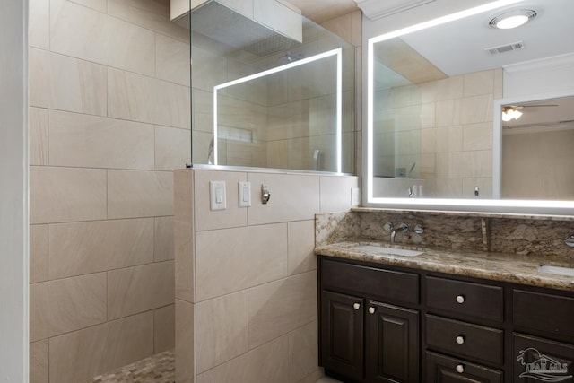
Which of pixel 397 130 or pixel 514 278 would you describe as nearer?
pixel 514 278

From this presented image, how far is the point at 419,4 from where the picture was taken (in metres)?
2.31

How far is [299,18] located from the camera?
2.37 meters

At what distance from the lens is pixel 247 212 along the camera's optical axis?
1795 mm

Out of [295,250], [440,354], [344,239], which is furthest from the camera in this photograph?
[344,239]

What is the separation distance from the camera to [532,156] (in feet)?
6.53

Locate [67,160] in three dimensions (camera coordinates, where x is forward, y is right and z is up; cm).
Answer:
(206, -128, 18)

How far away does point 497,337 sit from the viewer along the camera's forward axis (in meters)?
1.60

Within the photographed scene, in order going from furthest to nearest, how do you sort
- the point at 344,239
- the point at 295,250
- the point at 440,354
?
the point at 344,239
the point at 295,250
the point at 440,354

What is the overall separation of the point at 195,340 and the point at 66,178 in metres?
1.24

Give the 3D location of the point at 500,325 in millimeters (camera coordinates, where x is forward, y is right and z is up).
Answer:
(1594, 964, -602)

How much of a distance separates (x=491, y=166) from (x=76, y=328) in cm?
265

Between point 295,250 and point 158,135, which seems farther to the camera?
point 158,135

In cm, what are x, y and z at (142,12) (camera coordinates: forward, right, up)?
(241, -99, 122)

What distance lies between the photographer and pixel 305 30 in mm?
2365

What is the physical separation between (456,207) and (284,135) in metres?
1.16

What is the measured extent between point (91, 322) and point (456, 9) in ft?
9.72

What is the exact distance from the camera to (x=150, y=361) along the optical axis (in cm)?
239

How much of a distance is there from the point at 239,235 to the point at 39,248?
1.15 meters

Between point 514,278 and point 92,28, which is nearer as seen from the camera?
point 514,278

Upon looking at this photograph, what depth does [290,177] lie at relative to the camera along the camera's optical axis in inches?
79.8

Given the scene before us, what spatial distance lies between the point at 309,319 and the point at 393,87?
66.6 inches

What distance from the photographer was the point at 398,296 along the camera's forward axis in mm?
1883
